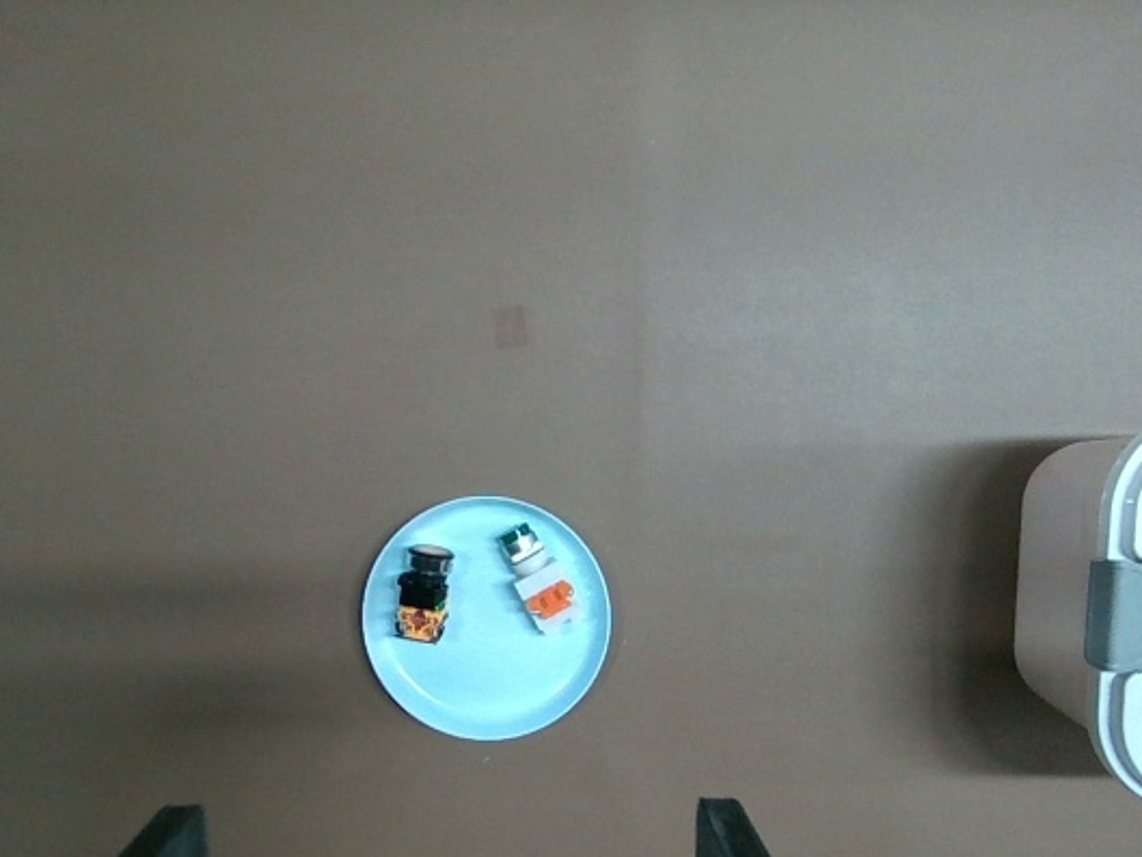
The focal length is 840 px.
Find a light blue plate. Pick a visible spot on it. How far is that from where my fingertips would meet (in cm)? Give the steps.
Where the fingertips would meet: pixel (457, 821), depth ~ 16.4 cm
Light blue plate: pixel (495, 681), depth ~ 63.8 cm
Ahead = object depth - fingertip depth = 63.8 - 16.4 = 47.4 cm
Right of the fingertips ~ -0.1 cm
Down from the fingertips ~ 7.2 cm
Straight-line distance = sqrt(ahead**2 + right**2 + down**2) = sqrt(47.4**2 + (-0.1)**2 + 7.2**2) = 47.9 cm
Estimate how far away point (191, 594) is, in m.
0.641
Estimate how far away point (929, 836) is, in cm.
64.3
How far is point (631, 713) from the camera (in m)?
0.640
